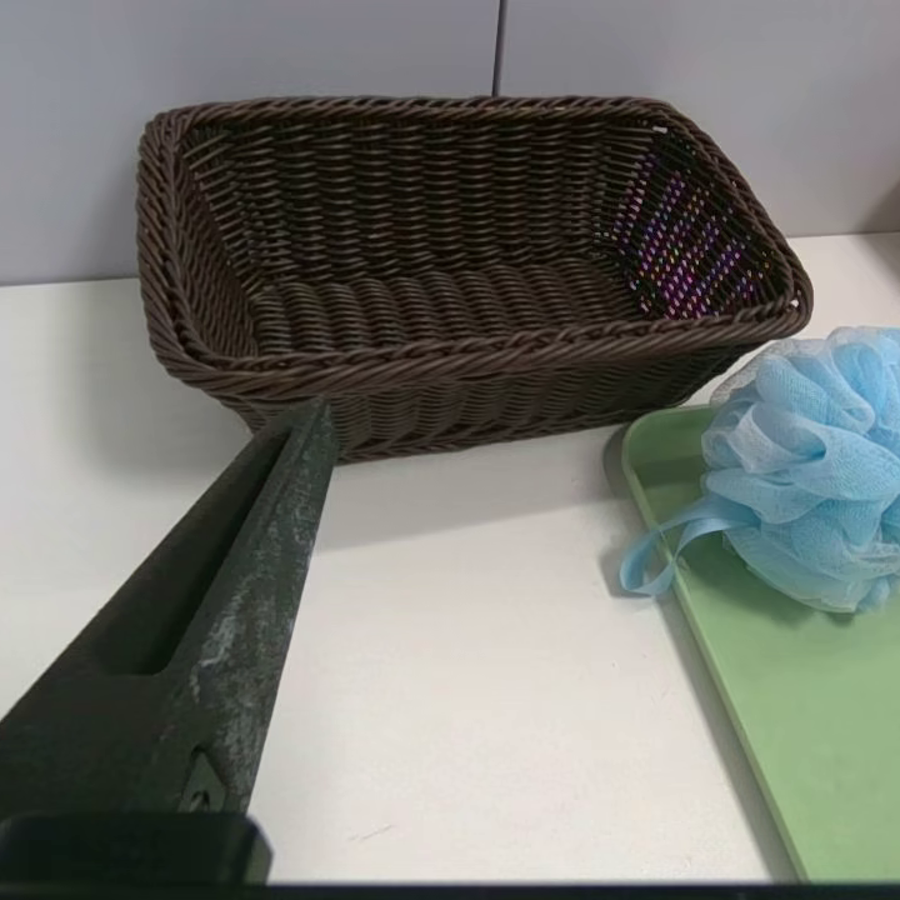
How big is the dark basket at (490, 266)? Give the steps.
Actual size ≈ 29.4 cm
Edge pixels: (142, 281), (802, 272)
Size in the image = √((802 - 142)² + (281 - 272)²) = 660 px
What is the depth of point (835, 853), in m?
0.312
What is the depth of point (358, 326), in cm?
44.7
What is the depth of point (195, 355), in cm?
30.2
